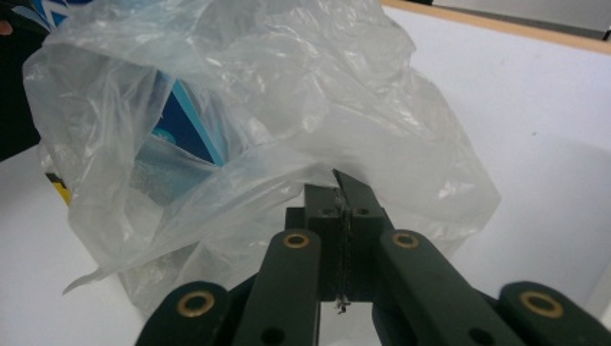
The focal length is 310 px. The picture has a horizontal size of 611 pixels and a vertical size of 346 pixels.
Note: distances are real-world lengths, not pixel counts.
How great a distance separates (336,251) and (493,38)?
35.3cm

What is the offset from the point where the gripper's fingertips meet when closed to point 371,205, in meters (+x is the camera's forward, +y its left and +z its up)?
(-0.026, -0.009, -0.002)

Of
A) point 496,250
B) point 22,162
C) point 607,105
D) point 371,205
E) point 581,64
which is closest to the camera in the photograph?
point 371,205

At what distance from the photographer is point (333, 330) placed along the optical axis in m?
0.167

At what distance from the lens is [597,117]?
234 mm

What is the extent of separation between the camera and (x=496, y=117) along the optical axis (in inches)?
9.96

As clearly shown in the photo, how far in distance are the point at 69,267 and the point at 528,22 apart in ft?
6.011

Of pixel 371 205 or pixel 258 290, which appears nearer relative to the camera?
pixel 258 290

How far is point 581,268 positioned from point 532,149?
9.1 cm

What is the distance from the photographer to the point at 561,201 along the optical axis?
0.196 m

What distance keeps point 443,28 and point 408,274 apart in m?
0.383

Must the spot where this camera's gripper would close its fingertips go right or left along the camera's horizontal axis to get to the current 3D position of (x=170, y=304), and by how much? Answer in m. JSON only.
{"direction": "left", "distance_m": 0.032}

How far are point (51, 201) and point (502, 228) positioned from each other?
36.8 centimetres

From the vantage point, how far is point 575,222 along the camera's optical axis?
0.607 feet

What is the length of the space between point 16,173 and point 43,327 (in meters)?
0.205

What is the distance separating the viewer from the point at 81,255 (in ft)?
0.780

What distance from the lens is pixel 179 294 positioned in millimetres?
57

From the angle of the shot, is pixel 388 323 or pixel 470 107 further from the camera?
pixel 470 107

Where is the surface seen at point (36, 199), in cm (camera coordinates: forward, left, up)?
(29.2, 25.2, -2.6)

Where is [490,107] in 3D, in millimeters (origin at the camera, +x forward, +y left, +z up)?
(261, -156, 55)

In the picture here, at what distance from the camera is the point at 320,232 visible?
8.2 cm

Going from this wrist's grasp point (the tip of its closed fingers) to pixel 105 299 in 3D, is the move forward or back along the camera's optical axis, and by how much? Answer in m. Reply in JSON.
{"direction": "forward", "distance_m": 0.097}

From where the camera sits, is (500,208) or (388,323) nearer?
(388,323)

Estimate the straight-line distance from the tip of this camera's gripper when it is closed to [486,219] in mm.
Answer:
133

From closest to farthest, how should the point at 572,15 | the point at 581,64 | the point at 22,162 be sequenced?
the point at 581,64, the point at 22,162, the point at 572,15

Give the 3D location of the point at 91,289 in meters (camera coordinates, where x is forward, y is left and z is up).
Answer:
(0.217, 0.149, -0.081)

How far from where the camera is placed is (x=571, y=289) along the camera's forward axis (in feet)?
0.533
